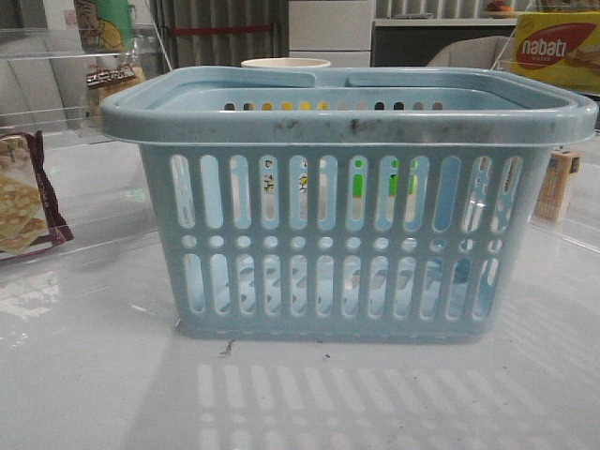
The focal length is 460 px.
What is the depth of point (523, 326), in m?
0.376
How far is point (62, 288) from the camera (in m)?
0.433
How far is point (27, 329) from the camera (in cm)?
37.5
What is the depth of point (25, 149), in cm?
47.0
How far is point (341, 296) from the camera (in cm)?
33.7
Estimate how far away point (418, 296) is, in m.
0.335
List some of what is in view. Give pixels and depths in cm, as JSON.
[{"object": "bagged bread in clear wrapper", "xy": [103, 81], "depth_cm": 54.5}, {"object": "beige armchair background", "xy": [488, 52], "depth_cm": 163.0}, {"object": "green cartoon snack box", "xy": [104, 26], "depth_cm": 58.6}, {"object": "white paper cup", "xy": [262, 62], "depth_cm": 66.8}, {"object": "brown cracker snack bag", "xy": [31, 217], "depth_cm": 47.1}, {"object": "yellow nabati wafer box", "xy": [562, 49], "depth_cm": 58.7}]
